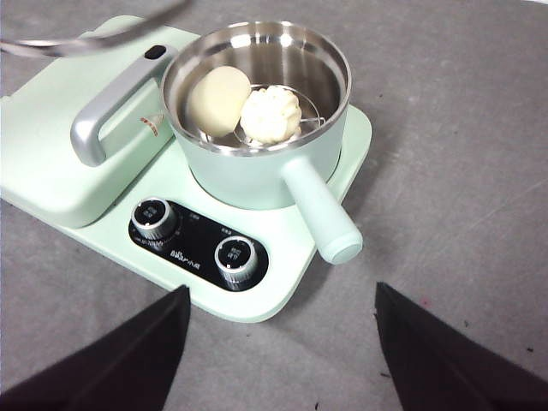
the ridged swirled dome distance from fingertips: 9 in.
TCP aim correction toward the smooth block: Left 2 in, up 1 in.
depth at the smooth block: 13 in.
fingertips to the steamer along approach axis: 7 in.
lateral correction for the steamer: Left.
